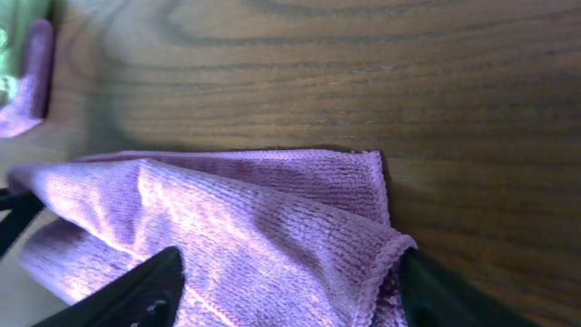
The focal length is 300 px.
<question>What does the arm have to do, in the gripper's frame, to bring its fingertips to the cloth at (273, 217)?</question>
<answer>0.5 centimeters left / 0.3 centimeters up / 2.5 centimeters forward.</answer>
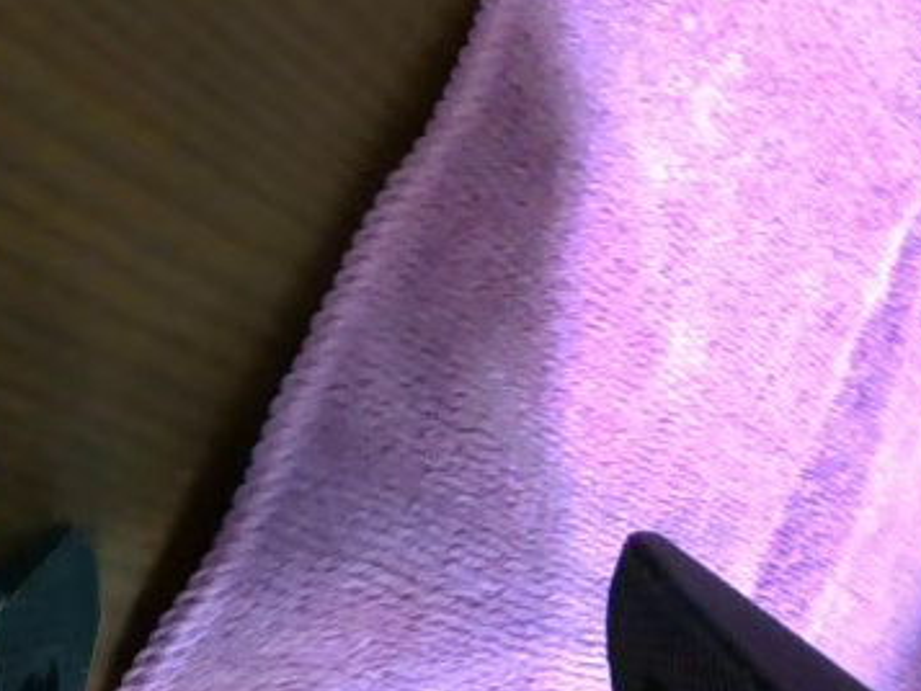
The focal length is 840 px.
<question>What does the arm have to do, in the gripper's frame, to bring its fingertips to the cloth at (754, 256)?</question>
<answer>8.1 centimeters right / 0.3 centimeters up / 7.9 centimeters forward.</answer>
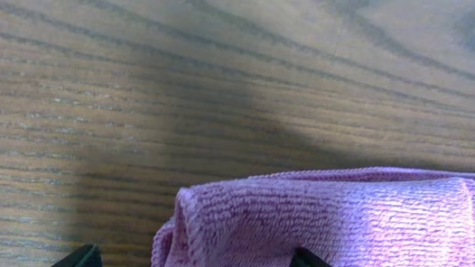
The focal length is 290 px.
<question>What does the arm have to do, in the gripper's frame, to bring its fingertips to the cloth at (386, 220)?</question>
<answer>7.5 centimeters right / 0.1 centimeters up / 1.9 centimeters forward.</answer>
